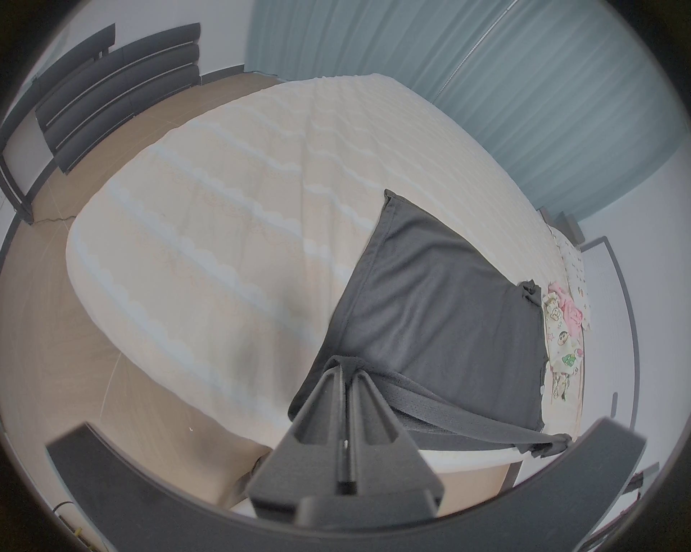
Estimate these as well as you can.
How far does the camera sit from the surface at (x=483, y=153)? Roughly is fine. The camera is 75 centimetres from the surface at (x=483, y=153).
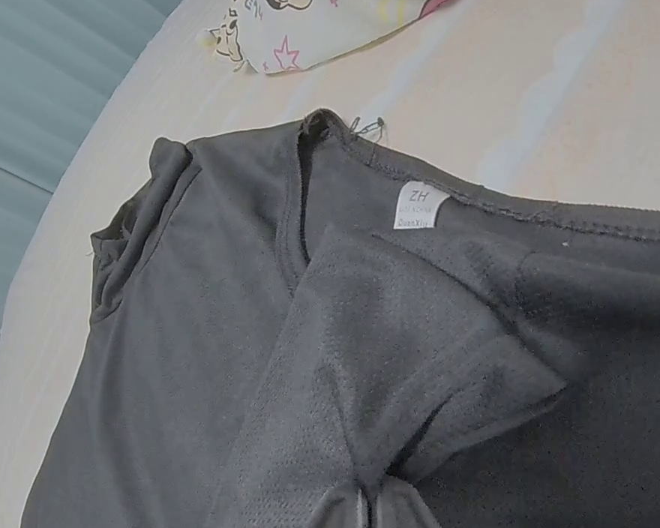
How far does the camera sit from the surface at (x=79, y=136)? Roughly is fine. The camera is 129 centimetres from the surface at (x=79, y=136).
